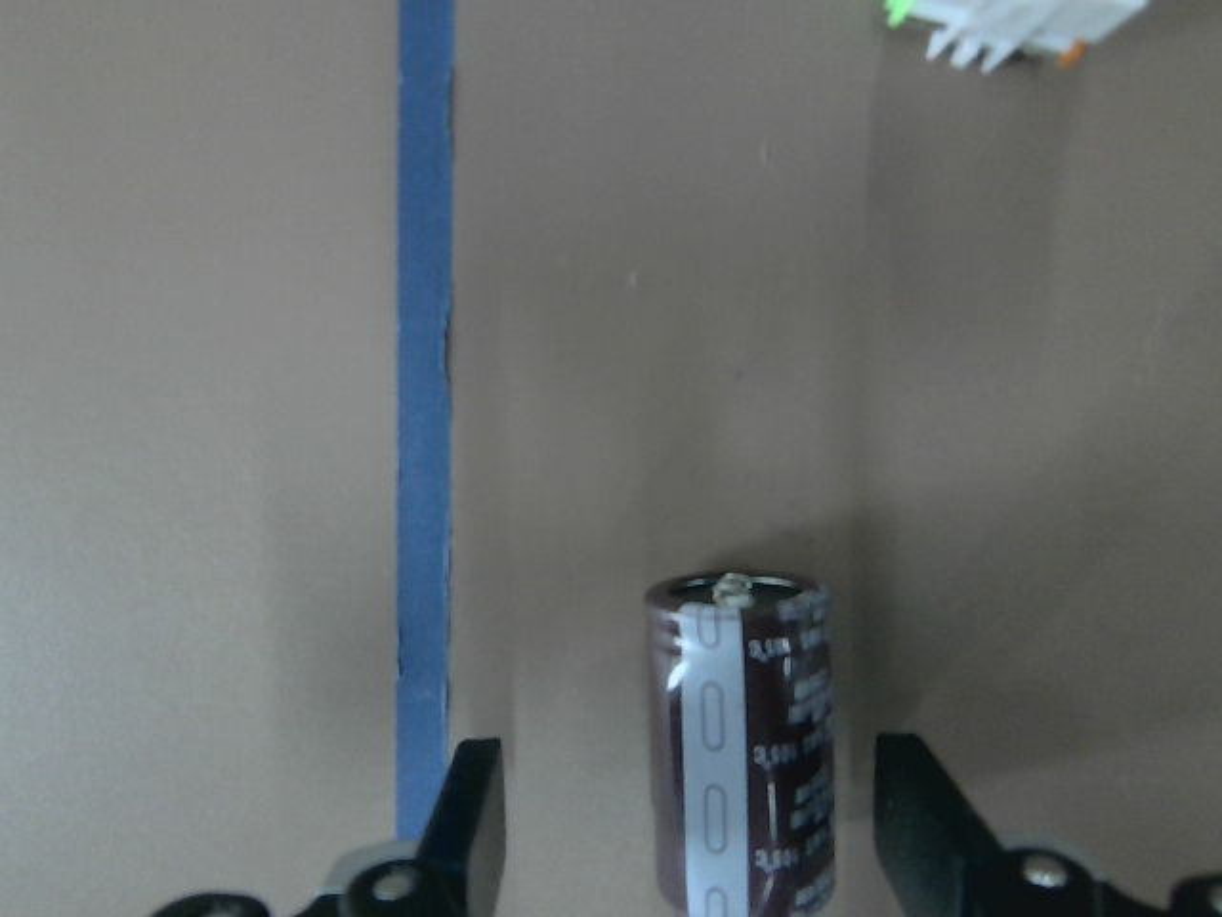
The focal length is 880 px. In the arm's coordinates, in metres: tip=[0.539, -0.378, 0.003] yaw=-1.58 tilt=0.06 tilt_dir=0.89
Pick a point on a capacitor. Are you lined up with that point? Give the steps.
Capacitor: at (747, 755)
Where the gripper would land: (684, 778)
Offset right in the picture ≈ 0.009 m
Offset up in the picture ≈ 0.014 m
Picture right, in the arm's axes = (cos(yaw), sin(yaw)) = (cos(-1.58), sin(-1.58)) = (-0.009, -1.000)
Picture up, in the arm's axes = (-sin(yaw), cos(yaw)) = (1.000, -0.009)
Move = offset right × picture right + offset up × picture up = 0.009 × (-0.009, -1.000) + 0.014 × (1.000, -0.009) = (0.014, -0.009) m
Goal = tip + move = (0.539, -0.378) + (0.014, -0.009) = (0.553, -0.387) m
Length of the move = √(0.014² + (-0.009)²) = 0.017 m
Lined up (within 0.02 m)? 0.017 < 0.02, so yes
